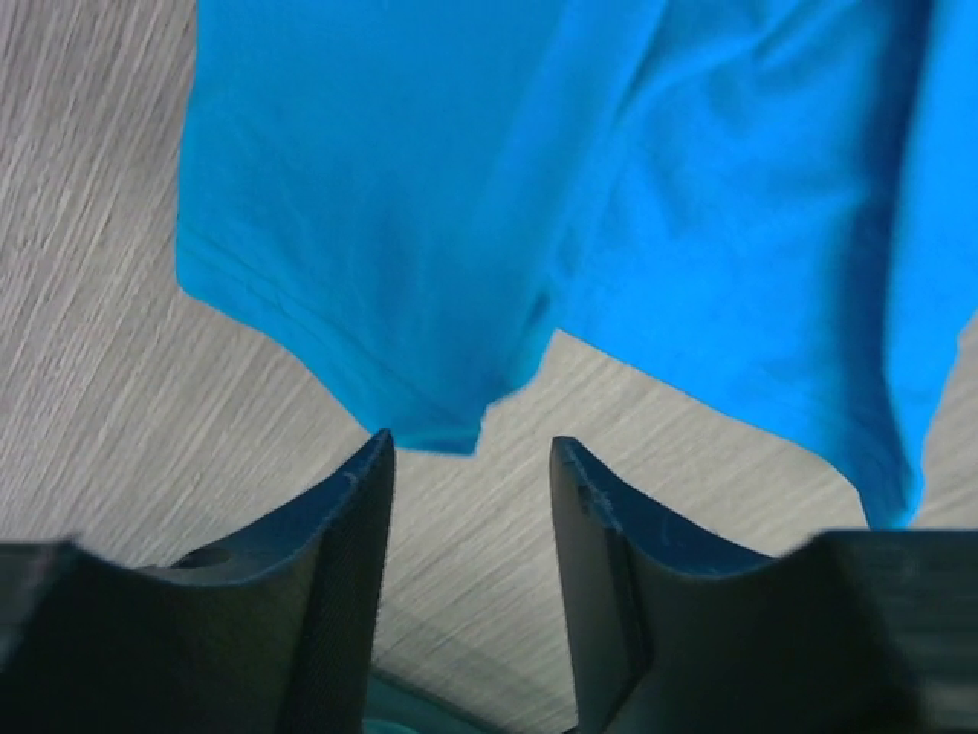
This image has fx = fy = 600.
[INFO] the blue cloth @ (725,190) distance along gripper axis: 6.5 centimeters
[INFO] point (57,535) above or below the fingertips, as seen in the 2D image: Below
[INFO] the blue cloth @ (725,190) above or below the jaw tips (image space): Above
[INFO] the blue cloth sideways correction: Right by 7.0 centimeters
